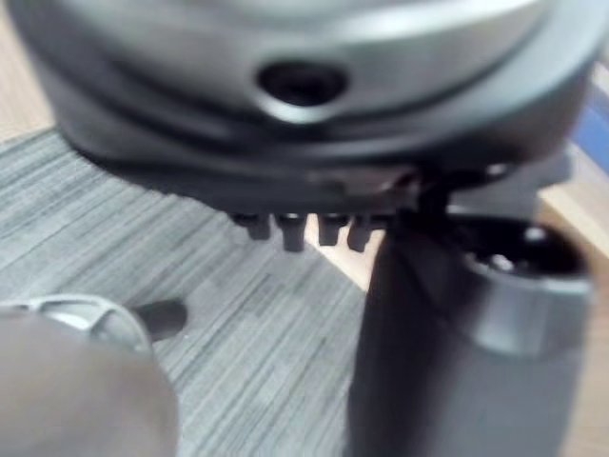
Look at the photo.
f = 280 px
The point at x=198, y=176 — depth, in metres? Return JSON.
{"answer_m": 0.060}
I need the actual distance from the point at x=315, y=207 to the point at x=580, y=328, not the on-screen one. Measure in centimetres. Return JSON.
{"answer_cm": 4.8}
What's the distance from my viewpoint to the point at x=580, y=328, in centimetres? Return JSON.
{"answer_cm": 4.1}
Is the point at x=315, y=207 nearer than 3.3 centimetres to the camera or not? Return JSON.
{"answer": false}
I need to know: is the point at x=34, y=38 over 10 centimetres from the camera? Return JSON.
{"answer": false}
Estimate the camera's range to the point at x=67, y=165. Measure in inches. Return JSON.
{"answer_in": 20.7}
